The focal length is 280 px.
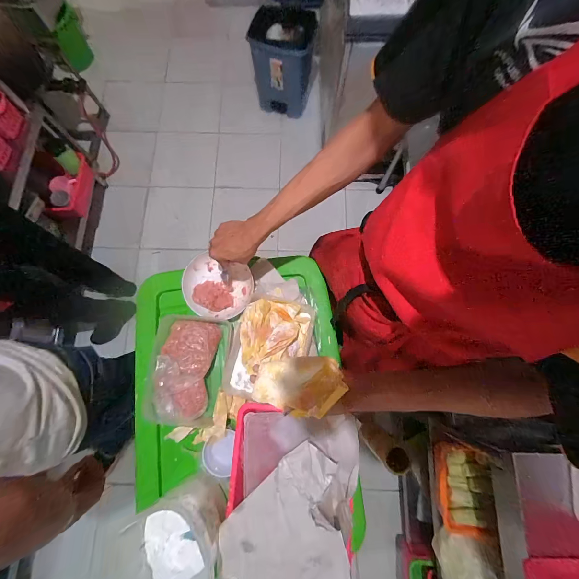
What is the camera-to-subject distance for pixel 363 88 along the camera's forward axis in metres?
1.108

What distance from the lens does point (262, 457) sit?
0.557 metres

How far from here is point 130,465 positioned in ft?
4.927

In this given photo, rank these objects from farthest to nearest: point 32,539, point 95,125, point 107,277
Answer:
1. point 95,125
2. point 107,277
3. point 32,539

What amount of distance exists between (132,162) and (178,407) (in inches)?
69.17

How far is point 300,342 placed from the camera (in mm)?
698

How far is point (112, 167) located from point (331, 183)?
179.2 centimetres

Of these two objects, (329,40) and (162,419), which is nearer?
(162,419)

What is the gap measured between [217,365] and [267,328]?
0.623 feet

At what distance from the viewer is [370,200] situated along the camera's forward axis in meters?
1.544

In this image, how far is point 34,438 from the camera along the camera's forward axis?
0.515 meters

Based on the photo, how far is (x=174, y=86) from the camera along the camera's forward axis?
192.6 cm

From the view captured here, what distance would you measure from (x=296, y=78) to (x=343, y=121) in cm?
66.7

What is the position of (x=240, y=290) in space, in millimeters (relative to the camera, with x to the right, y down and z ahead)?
(-126, 4, 729)

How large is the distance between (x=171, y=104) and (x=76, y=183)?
928 mm

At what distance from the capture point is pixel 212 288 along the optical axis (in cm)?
70.7

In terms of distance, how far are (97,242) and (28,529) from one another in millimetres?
1470

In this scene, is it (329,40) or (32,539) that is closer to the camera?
(32,539)

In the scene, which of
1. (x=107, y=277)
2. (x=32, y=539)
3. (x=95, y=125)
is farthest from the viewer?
(x=95, y=125)

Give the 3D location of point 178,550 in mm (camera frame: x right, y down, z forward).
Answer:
(-226, 532, 576)

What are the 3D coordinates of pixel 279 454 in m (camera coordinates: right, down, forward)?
(-0.019, 0.321, 0.550)

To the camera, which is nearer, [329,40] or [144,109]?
[329,40]

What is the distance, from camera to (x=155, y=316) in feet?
2.373
